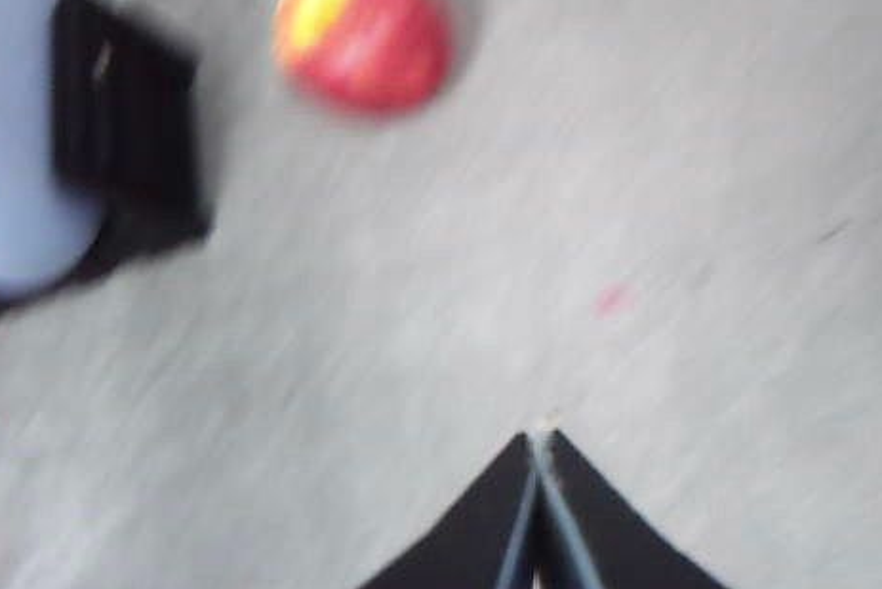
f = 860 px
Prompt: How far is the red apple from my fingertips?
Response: roughly 272mm

